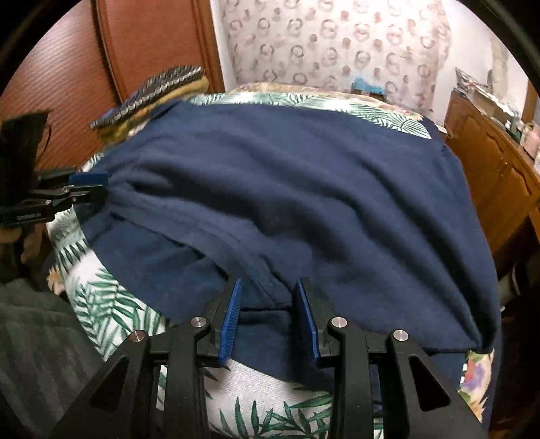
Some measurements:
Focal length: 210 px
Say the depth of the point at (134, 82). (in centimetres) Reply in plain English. About 66.0 centimetres.
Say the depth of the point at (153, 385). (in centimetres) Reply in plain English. About 5.2 centimetres.
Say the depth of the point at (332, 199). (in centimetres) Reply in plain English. About 14.6 centimetres.
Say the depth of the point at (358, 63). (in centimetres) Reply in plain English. About 134.4 centimetres.
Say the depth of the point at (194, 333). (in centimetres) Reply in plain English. About 6.8 centimetres.
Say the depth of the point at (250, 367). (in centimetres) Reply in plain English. About 9.8 centimetres.
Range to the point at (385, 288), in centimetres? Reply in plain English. I'd say 10.9 centimetres.
